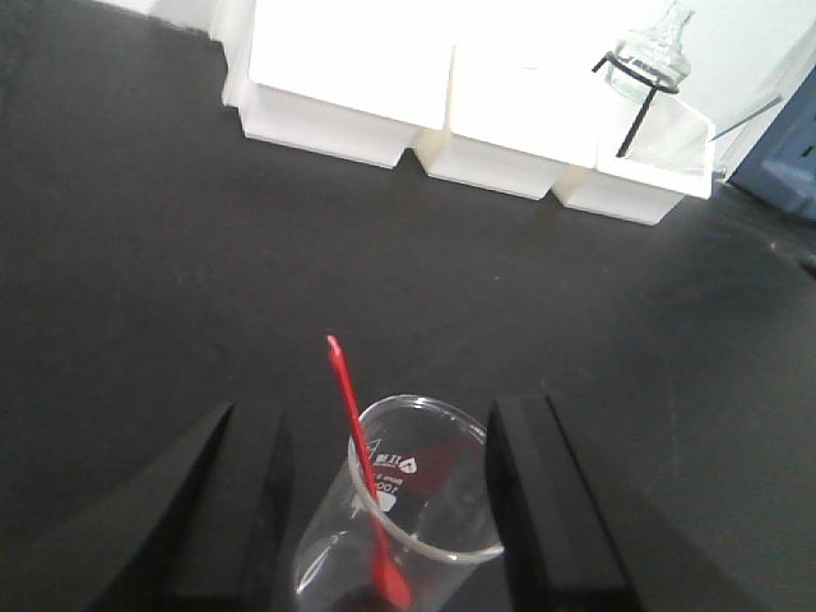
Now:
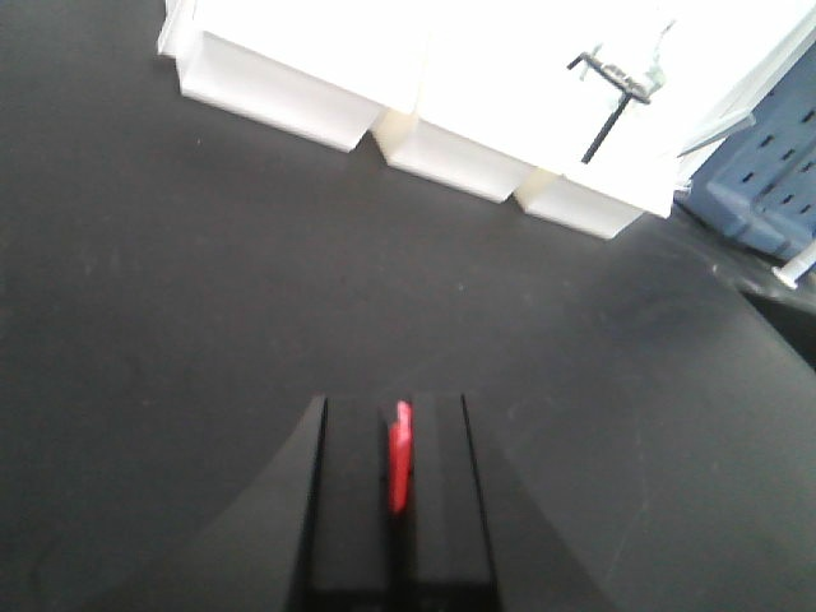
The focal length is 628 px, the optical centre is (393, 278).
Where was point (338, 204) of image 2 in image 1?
[383, 215]
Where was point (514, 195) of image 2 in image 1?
[552, 192]
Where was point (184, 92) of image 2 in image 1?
[247, 134]
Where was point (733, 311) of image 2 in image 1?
[792, 286]
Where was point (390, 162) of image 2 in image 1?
[431, 173]
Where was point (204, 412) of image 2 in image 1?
[276, 383]
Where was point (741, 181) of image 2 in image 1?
[800, 156]
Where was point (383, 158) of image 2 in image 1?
[423, 171]
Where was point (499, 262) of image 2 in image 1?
[536, 253]
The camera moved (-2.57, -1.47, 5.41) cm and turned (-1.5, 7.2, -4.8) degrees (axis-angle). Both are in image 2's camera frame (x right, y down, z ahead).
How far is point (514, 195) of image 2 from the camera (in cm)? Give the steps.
Match in image 1: (552, 192)
Lens distortion: small
With the camera's turn undone = (552, 192) rotated by (1.5, -7.2, 4.8) degrees = (478, 188)
Disparity in x = 478 − 514 = -36 px
Pixels from centre = 478 − 393 = 85 px
Depth = (focal length × move right − pixels from centre × move ahead) ÷ disparity = (628 × (-2.57) − 85 × 5.41) ÷ (-36) = (-1613.96 − 459.85) ÷ (-36) = -2073.81 ÷ (-36) = 57.6 cm
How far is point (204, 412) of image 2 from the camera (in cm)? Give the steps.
Match in image 1: (276, 383)
Lens distortion: small
With the camera's turn undone = (276, 383) rotated by (1.5, -7.2, 4.8) degrees = (185, 356)
Disparity in y = 356 − 412 = -56 px
Pixels from centre = 356 − 278 = 78 px
Depth = (focal length × move down − pixels from centre × move ahead) ÷ disparity = (628 × (-1.47) − 78 × 5.41) ÷ (-56) = (-923.16 − 421.98) ÷ (-56) = -1345.14 ÷ (-56) = 24.0 cm
